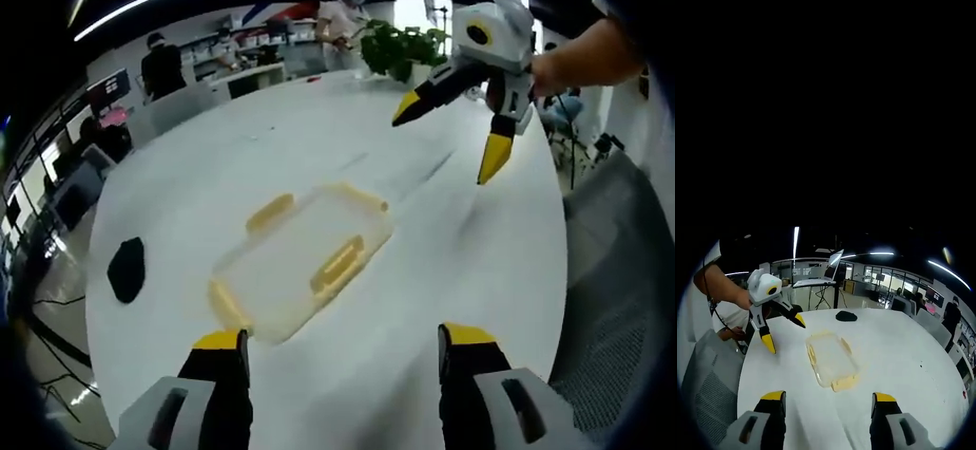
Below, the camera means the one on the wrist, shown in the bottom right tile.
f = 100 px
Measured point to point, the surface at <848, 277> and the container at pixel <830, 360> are 5329 millimeters apart.
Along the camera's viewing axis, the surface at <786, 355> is 265 millimeters out.
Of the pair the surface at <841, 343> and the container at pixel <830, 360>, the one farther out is the surface at <841, 343>.
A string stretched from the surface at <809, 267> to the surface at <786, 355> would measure 5214 millimeters.
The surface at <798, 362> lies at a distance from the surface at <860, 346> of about 198 millimeters.
